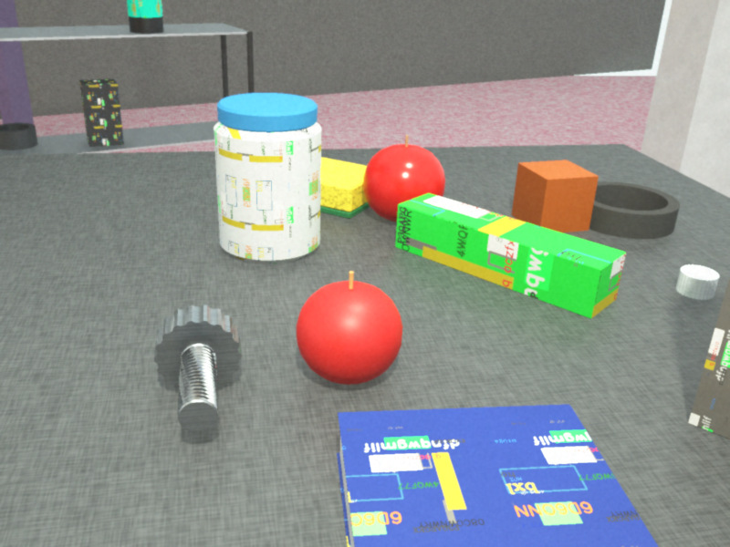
the bolt located at <197, 361> observed depth (centimeters) ... 38.1
the cube located at <555, 195> z-depth (centimeters) ... 64.4
the cap located at <697, 282> depth from viewpoint (centimeters) ... 54.3
